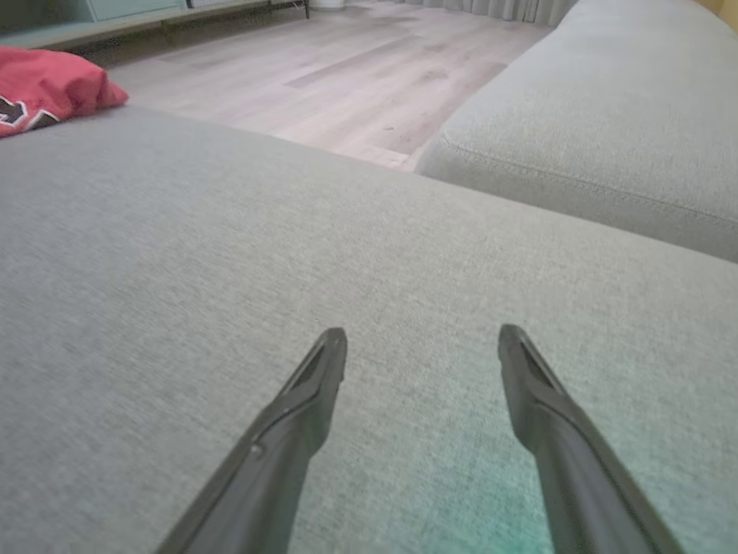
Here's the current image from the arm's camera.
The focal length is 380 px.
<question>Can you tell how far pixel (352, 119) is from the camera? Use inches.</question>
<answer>53.6in.</answer>
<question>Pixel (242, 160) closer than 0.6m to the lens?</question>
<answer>Yes.</answer>
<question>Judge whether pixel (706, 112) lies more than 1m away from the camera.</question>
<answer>No.</answer>
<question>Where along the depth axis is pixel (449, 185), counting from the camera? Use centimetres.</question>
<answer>27.8cm.</answer>
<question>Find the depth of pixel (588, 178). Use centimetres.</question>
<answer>36.0cm.</answer>
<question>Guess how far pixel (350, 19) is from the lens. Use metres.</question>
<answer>2.713m.</answer>
